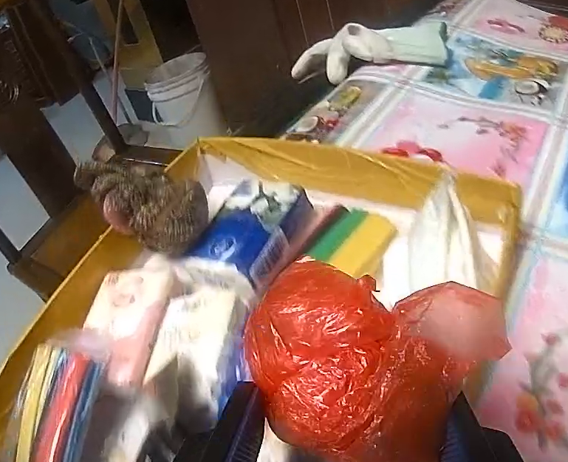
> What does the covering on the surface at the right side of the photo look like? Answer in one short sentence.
It is a colourful covering printed with flowers and fruit in pink, white and blue patches.
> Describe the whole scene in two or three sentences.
A shallow open box with yellowish sides holds several packets and other small items, with a crumpled red bundle in front. A glove lies on the patterned surface behind it. A pale bucket and dark wooden furniture can be seen in the background.
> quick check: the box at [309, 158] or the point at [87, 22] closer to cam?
box at [309, 158]
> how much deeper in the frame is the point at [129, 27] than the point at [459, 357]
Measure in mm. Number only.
1848
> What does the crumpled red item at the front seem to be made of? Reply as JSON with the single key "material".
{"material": "plastic"}
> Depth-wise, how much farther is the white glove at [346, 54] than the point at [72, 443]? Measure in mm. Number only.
242
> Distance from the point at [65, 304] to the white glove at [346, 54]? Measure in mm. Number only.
341
